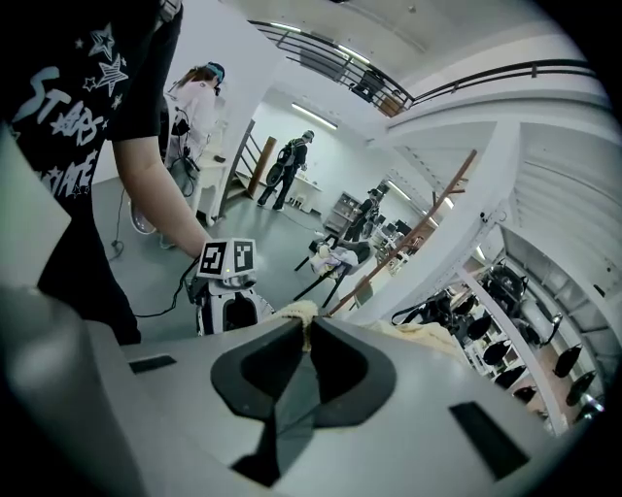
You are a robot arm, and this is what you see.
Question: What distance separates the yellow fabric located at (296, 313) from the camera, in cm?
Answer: approx. 10.9 cm

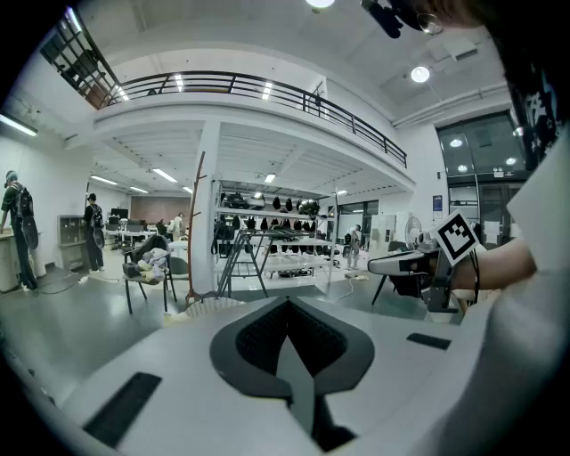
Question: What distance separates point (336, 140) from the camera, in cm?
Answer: approx. 216.4 cm

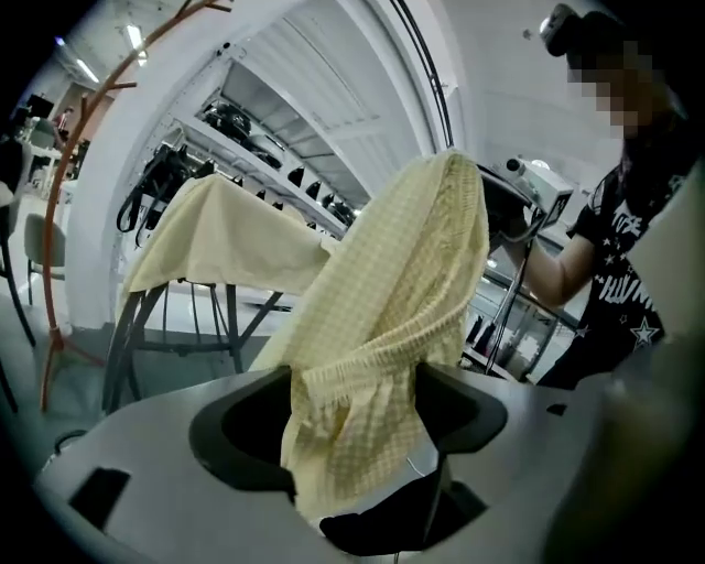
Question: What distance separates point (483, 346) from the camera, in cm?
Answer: approx. 359.9 cm

